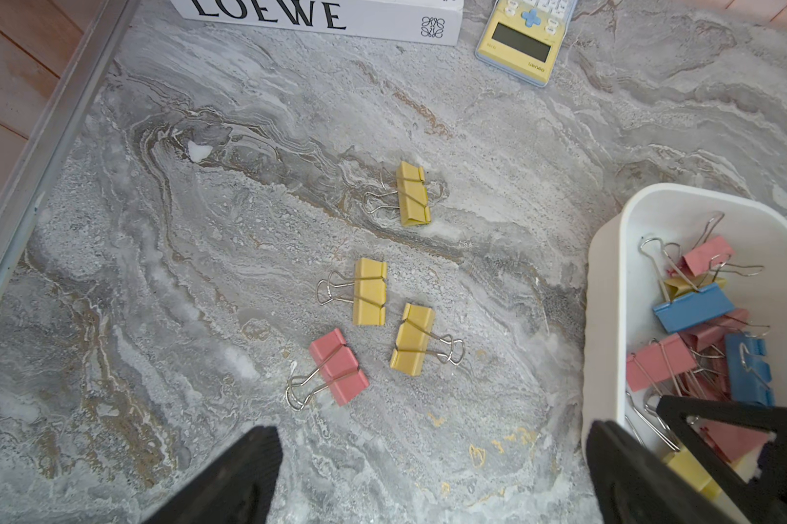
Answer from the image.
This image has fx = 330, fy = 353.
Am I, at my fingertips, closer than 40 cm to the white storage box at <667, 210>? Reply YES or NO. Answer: YES
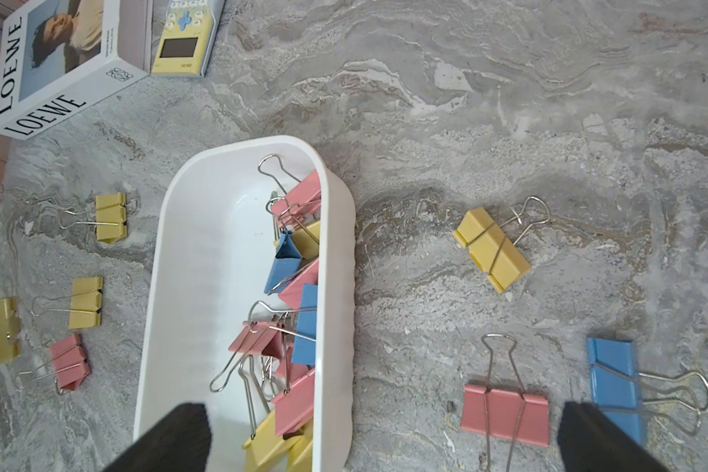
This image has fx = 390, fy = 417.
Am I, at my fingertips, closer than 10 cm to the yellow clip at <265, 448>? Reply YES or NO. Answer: NO
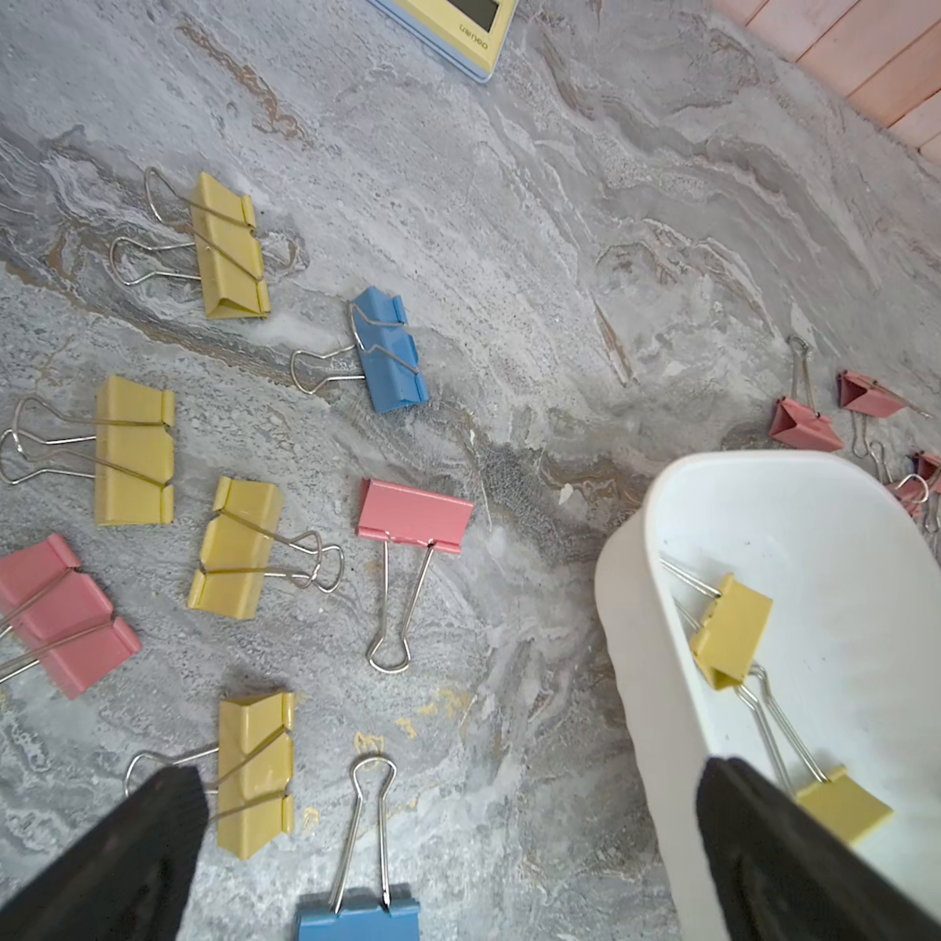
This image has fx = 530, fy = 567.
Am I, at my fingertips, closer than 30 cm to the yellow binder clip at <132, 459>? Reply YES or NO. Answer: YES
